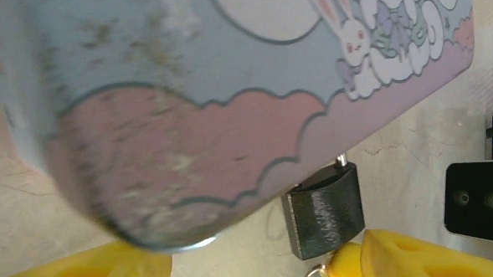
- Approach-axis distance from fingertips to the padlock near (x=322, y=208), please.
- 27mm.
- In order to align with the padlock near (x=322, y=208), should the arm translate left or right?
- Right.
